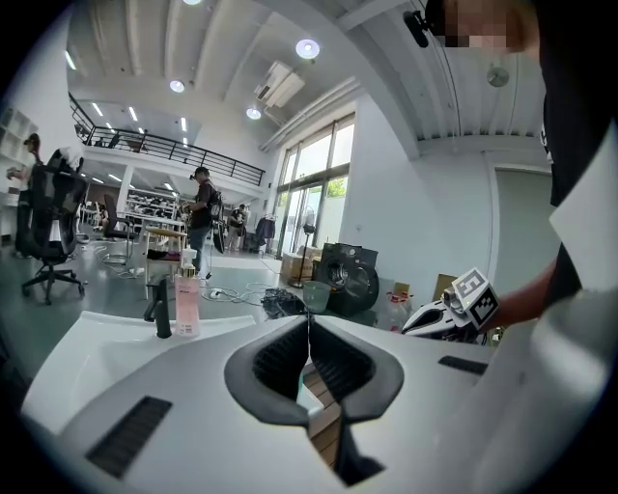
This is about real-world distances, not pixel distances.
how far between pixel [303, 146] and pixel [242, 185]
3.00m

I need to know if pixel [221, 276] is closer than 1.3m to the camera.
No

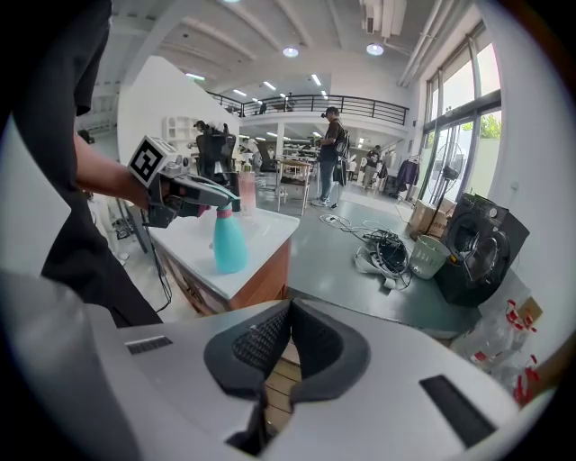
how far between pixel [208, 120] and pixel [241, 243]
5.31m

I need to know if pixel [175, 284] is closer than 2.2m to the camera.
Yes

